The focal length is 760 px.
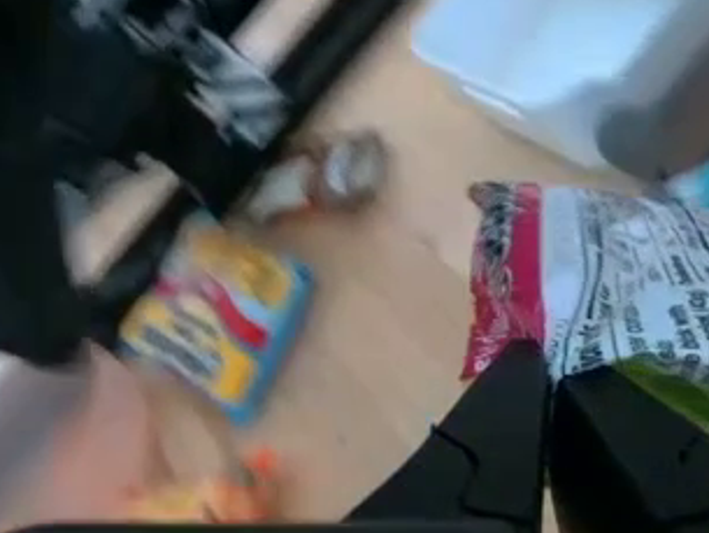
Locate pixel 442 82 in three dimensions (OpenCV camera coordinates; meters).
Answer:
(0.067, -0.138, 0.558)

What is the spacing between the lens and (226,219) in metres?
0.646

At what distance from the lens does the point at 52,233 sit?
0.125 m

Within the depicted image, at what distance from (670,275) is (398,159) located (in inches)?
18.13

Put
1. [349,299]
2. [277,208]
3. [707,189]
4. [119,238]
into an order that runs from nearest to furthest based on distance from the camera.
[707,189], [349,299], [277,208], [119,238]

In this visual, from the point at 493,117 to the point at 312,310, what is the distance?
0.603 feet

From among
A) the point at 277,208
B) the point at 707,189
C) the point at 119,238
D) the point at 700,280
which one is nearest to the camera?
the point at 700,280

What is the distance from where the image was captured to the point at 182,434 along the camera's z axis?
1.861 ft

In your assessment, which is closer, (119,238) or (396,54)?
(396,54)

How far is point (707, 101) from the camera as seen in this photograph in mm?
398

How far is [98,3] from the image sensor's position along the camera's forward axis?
2059mm

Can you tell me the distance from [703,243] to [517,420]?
50 millimetres

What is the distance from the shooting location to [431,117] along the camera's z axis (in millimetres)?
550

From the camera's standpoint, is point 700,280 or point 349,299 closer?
point 700,280

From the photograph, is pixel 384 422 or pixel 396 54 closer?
pixel 384 422

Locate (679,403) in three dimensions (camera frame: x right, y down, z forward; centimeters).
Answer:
(4.1, 1.7, 9.1)

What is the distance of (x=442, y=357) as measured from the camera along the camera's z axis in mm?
451

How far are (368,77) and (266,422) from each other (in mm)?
286

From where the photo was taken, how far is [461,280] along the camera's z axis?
0.467 metres

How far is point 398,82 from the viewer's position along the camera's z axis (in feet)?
1.942

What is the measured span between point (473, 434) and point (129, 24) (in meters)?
2.238

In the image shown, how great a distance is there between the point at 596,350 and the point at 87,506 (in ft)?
1.703

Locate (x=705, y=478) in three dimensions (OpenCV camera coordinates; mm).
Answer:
(30, 18, 61)
